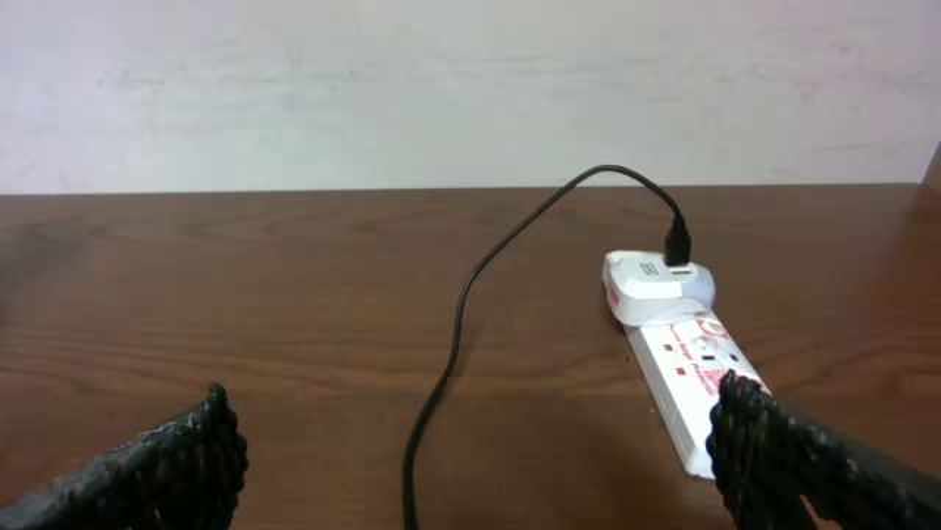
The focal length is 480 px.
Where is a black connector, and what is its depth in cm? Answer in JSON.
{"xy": [678, 245], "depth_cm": 33.4}
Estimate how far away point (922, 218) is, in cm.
51.8
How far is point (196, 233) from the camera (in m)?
0.529
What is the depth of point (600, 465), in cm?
26.9
